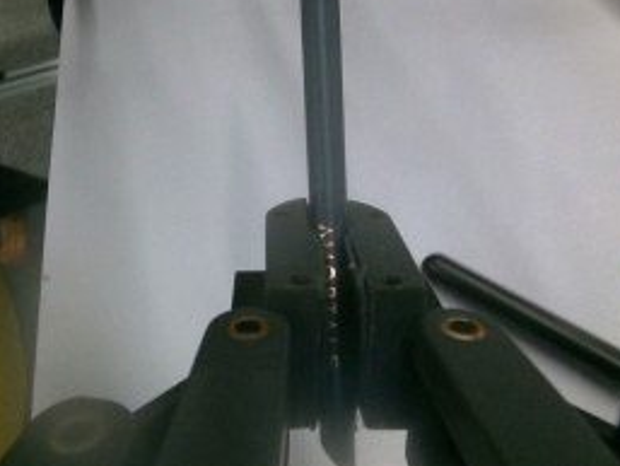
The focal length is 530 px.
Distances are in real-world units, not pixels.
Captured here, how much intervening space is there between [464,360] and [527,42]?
246 millimetres

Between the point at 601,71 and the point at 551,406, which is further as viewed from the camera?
the point at 601,71

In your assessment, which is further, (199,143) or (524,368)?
(199,143)

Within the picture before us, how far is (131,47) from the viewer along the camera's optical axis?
0.293 meters

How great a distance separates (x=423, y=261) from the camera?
20.1 cm

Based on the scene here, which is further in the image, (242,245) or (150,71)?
(150,71)

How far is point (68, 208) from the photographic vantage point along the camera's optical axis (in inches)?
9.29

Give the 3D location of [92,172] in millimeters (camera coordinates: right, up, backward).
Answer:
(-105, 29, -246)

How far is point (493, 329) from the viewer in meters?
0.072

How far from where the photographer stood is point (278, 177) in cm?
23.5

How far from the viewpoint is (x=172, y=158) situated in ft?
0.808

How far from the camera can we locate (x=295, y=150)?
24.2 centimetres

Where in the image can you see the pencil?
(322, 80)

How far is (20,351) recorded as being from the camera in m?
0.289

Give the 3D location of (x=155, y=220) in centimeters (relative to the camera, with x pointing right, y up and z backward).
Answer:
(-6.9, 0.5, -22.8)

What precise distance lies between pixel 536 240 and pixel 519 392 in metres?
0.163

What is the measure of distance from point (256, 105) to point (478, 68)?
4.35 inches

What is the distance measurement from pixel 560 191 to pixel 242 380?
7.69 inches
